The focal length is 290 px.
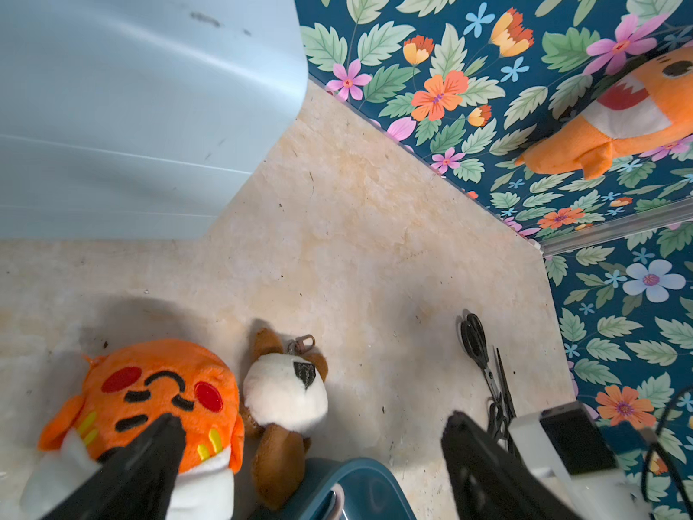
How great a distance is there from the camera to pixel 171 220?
17.4cm

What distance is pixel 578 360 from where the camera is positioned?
765mm

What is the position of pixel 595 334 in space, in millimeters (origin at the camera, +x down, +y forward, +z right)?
(168, 758, 592)

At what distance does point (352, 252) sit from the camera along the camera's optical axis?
0.347 metres

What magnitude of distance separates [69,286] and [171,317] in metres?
0.062

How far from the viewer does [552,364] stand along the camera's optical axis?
662mm

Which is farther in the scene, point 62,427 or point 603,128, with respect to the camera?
point 603,128

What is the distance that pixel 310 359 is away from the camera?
9.90 inches

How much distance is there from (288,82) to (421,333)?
0.343 meters

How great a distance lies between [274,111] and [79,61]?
0.059m

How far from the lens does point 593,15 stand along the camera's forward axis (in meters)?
0.378

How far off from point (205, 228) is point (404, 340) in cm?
26.3

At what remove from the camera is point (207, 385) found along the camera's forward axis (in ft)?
0.516

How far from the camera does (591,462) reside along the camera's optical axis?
0.574 feet

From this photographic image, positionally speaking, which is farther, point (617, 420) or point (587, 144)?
point (617, 420)

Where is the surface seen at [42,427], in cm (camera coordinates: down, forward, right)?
(8.7, 14.3, -16.8)

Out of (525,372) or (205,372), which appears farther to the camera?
(525,372)
